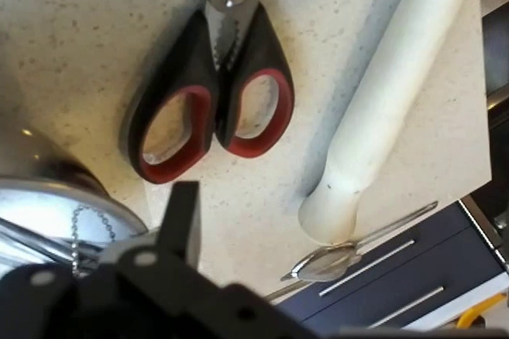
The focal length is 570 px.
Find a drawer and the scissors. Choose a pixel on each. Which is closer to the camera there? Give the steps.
Drawer: at (455, 266), depth ≈ 161.9 cm
Scissors: at (225, 53), depth ≈ 26.7 cm
Depths: 26.7 < 161.9
Closer: scissors
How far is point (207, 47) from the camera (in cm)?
25.0
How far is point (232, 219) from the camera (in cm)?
42.8
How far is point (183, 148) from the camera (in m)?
0.310
